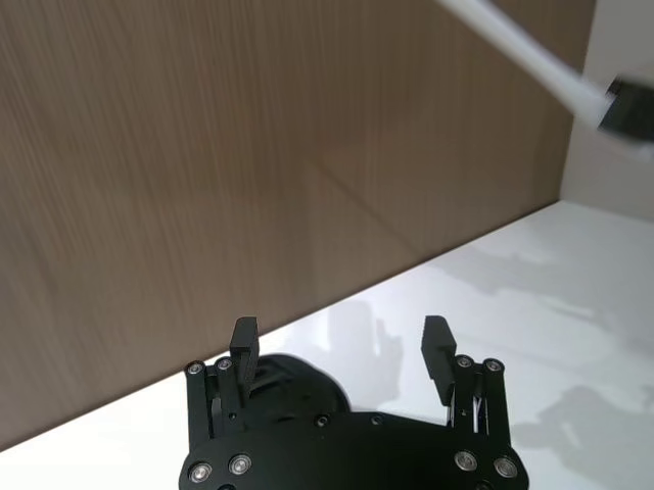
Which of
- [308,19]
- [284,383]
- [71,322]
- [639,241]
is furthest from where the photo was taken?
[639,241]

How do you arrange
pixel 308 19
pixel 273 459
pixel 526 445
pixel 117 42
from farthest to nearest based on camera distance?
pixel 308 19
pixel 526 445
pixel 117 42
pixel 273 459

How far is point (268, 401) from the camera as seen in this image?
0.225m

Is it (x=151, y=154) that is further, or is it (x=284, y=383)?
(x=151, y=154)

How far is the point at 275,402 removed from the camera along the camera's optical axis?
22.3cm

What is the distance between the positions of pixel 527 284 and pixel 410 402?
0.838 feet

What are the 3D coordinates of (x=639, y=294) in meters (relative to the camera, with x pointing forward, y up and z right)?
(0.471, -0.056, 0.371)

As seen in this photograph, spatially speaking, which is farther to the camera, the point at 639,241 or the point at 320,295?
the point at 639,241

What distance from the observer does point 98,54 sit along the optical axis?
27.8 centimetres

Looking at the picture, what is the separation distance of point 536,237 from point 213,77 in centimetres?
52.2

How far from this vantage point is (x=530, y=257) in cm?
56.4

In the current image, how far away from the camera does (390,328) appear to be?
443 mm

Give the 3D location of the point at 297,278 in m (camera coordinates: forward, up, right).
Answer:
(0.451, -0.035, -0.032)

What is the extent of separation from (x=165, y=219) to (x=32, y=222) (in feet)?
0.307

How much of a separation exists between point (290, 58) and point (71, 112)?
0.600 ft

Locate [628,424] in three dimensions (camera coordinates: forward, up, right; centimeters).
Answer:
(31.8, -14.1, 24.2)

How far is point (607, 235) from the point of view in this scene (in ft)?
1.998

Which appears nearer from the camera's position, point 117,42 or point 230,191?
point 117,42

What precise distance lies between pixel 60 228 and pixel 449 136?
43.3cm

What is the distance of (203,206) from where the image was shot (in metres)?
0.360

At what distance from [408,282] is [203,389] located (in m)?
0.402

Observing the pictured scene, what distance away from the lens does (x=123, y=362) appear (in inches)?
14.40

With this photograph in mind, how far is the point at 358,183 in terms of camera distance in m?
0.453
